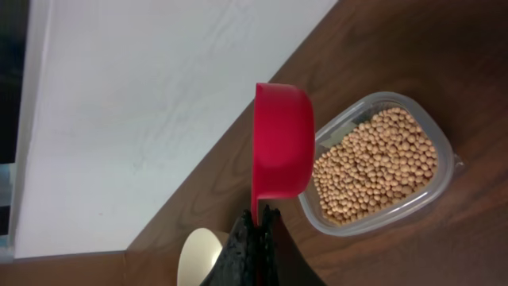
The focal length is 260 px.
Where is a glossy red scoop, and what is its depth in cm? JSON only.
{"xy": [282, 144], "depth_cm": 9.2}
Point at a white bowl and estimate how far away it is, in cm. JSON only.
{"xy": [205, 241], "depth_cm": 44.4}
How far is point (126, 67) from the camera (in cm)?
41.6
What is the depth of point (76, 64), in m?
0.393
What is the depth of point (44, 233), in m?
0.792
